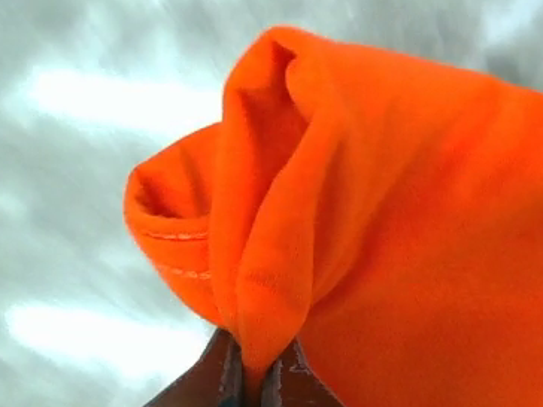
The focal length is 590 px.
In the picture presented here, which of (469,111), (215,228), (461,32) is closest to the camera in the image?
(215,228)

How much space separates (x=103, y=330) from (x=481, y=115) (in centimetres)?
12.9

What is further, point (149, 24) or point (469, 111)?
point (149, 24)

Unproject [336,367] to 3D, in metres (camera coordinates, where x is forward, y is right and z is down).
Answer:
(0.153, 0.017, 0.044)

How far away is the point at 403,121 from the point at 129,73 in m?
0.09

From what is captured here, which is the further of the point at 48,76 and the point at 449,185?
the point at 48,76

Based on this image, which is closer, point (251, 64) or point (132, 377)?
point (251, 64)

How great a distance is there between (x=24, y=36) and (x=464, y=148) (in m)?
0.13

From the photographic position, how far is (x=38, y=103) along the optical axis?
0.597ft

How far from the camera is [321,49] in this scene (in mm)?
137

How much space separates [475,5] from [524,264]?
0.08 meters

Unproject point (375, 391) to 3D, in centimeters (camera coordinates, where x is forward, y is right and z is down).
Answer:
(15.4, 2.8, 5.1)

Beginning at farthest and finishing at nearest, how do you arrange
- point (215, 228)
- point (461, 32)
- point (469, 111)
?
point (461, 32) → point (469, 111) → point (215, 228)

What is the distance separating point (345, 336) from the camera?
154mm

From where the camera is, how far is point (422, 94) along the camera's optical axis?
148 mm

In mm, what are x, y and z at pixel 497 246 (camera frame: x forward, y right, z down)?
(157, 62, 12)

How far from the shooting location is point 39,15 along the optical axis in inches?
7.12

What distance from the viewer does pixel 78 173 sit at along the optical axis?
182mm

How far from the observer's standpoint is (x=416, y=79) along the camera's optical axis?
0.485ft

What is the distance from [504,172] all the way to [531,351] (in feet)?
0.17

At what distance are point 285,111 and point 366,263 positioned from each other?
4.5 cm

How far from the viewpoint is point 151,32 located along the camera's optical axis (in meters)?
0.18

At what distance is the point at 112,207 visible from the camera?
182 mm
